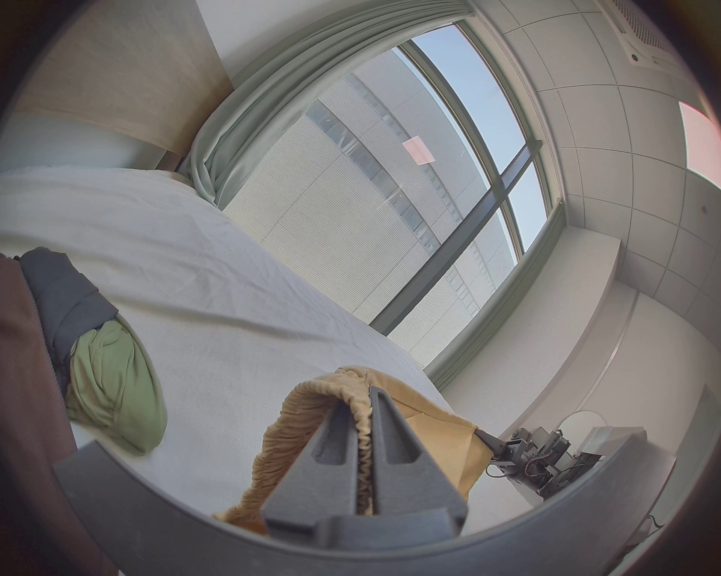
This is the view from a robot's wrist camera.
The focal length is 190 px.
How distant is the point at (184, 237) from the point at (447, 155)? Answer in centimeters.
About 158.7 cm.
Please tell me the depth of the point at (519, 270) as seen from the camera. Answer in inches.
About 62.0 in.
